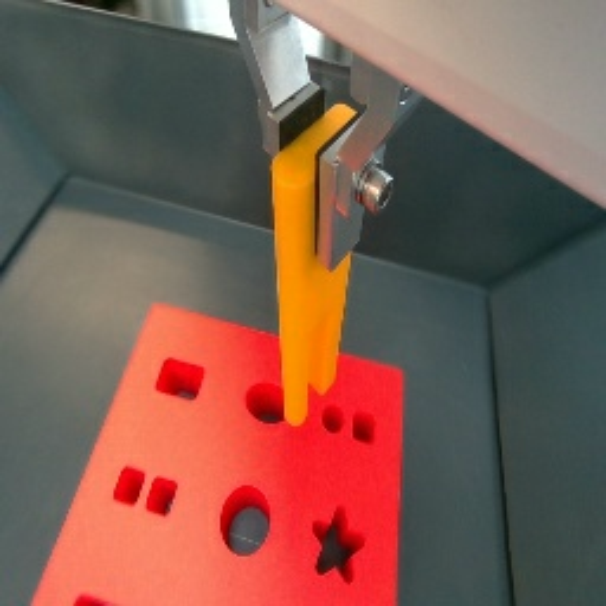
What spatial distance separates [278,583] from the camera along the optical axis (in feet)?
0.80

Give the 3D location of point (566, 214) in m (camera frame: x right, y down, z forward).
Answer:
(0.265, -0.065, 0.358)

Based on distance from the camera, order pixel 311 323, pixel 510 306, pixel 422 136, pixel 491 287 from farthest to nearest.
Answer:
pixel 491 287 → pixel 510 306 → pixel 422 136 → pixel 311 323

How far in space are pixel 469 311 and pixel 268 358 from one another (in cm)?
24.3

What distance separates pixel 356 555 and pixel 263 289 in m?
0.23

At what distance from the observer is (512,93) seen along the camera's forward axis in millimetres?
63

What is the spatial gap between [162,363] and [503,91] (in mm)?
296

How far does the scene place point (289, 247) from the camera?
5.52 inches

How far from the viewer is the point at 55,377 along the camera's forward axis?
0.35 m

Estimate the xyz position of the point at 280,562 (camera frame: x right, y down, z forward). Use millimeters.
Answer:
(-11, 132, 249)

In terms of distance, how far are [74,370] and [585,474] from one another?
44.8cm

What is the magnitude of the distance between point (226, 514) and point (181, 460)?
45 millimetres

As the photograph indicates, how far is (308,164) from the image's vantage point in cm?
12.6

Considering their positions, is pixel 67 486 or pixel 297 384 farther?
pixel 67 486

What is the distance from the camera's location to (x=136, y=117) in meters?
0.40

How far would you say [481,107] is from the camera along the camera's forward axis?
2.63 inches

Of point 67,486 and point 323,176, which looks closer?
point 323,176

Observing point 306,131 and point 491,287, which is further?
point 491,287

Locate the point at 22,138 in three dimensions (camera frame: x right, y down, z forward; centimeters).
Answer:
(-32.4, -14.6, 43.2)

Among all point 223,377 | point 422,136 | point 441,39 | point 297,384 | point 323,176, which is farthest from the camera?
point 422,136

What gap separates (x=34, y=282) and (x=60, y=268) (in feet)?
0.09

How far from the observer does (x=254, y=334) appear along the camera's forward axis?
0.33 m

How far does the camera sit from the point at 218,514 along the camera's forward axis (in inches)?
10.23
